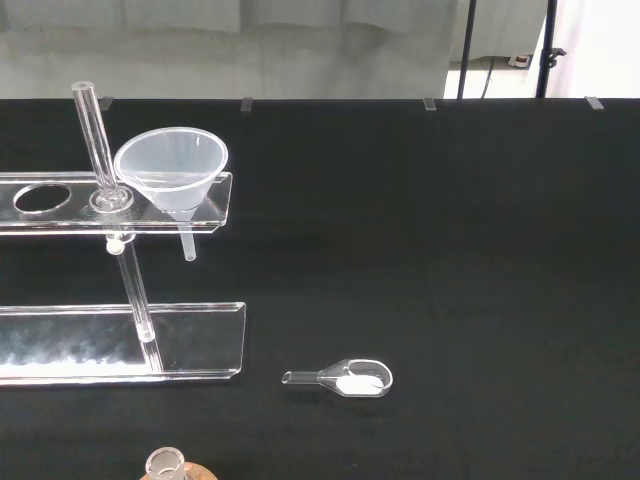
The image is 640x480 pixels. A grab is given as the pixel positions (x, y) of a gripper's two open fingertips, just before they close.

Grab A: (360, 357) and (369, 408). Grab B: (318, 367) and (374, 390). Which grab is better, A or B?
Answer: A

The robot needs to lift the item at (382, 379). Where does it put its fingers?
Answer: [[347, 407], [355, 351]]

